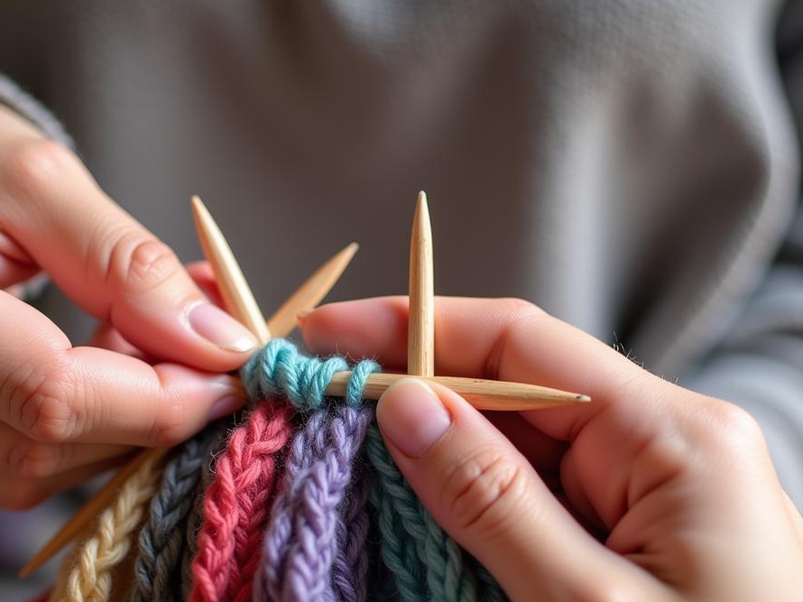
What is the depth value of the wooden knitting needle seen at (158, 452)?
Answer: 27.9cm.
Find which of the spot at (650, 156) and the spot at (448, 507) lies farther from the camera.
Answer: The spot at (650, 156).
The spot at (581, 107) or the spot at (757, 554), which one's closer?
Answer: The spot at (757, 554).
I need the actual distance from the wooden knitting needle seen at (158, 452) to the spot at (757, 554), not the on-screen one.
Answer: 13.8cm.
